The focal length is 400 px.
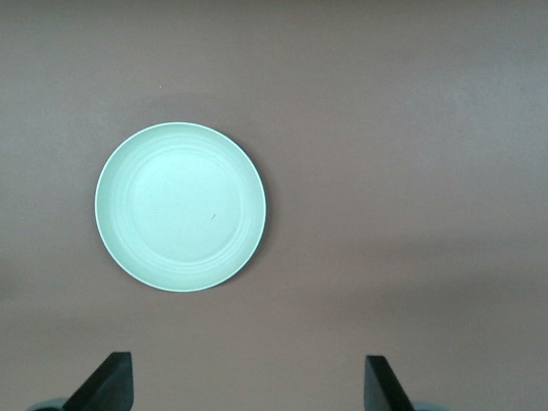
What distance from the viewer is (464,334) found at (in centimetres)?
56.5

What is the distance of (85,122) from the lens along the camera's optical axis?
1.775ft

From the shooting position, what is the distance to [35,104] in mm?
539

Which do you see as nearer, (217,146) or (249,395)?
(217,146)

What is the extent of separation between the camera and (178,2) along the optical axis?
0.529 metres

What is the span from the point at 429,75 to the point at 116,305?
0.541 m

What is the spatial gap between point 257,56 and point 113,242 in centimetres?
31.6

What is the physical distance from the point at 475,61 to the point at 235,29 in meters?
0.327

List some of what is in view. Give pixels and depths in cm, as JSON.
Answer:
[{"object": "green plate", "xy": [181, 205], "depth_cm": 54.4}]

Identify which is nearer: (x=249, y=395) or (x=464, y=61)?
(x=464, y=61)

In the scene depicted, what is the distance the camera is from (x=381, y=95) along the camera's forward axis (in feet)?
1.771

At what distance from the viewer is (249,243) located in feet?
1.771

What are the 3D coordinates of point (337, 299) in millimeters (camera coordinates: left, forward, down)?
(-91, 561, 135)

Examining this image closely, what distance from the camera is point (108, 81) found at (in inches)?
21.13

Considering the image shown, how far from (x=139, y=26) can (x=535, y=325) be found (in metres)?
0.700

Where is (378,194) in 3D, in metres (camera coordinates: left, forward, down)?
(-0.145, 0.550, -0.015)

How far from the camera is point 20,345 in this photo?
56.5 centimetres
